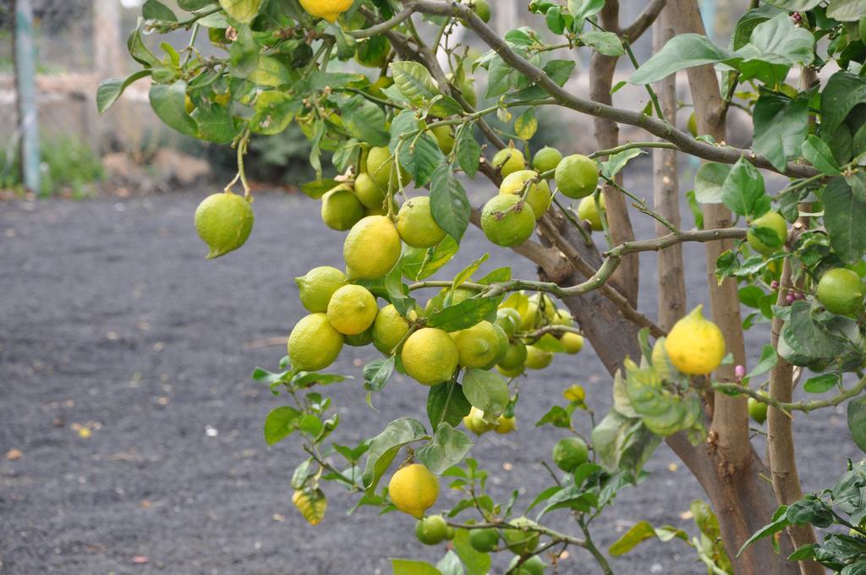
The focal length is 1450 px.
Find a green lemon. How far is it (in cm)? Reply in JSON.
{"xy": [223, 222], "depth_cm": 187.6}
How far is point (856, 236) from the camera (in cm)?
156.6
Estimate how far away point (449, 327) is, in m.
1.712
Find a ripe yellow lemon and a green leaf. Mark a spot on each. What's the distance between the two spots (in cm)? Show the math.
Ripe yellow lemon: at (695, 344), depth ≈ 146.1 cm
Green leaf: at (679, 57), depth ≈ 145.2 cm
Offset across the image ≈ 28.7 cm
Depth offset = 146.1 − 145.2 = 0.9 cm
Distance = √(offset across the image² + depth offset²) = √(28.7² + 0.9²) = 28.7 cm
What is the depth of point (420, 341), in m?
1.697
